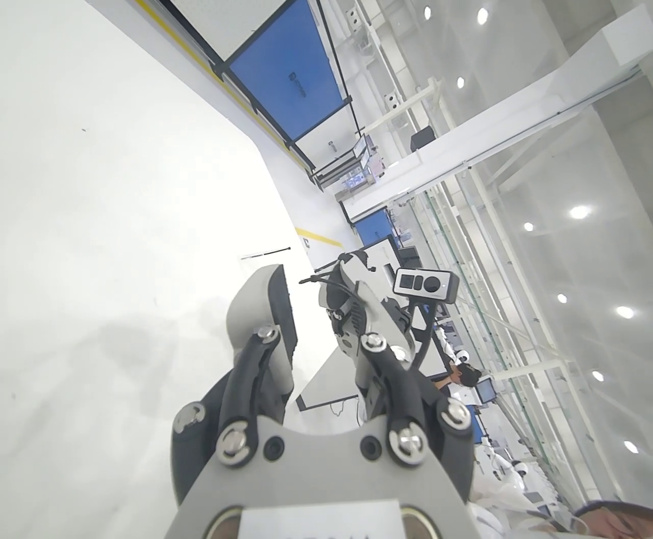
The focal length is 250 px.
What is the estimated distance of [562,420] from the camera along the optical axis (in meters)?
3.892

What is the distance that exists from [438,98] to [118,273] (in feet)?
17.845

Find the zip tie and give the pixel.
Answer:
(311, 279)

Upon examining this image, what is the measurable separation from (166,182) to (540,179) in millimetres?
4498

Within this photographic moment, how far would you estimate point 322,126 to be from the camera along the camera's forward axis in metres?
2.828

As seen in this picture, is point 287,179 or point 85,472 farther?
point 287,179

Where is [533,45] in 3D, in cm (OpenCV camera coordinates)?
(232.5, -266.9, 241.8)

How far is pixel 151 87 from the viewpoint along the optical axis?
0.311 metres

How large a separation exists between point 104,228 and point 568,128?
13.889 feet

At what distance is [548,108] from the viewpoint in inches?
91.38

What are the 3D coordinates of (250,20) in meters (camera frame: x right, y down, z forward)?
(-0.501, -1.796, 1.526)

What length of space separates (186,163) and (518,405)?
5939 mm

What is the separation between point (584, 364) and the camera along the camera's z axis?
11.064 feet

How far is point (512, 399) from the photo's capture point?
166.02 inches

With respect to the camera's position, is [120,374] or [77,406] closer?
[77,406]

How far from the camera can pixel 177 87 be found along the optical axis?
14.34 inches

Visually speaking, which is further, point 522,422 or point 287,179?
point 522,422

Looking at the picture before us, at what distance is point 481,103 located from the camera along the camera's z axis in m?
3.421
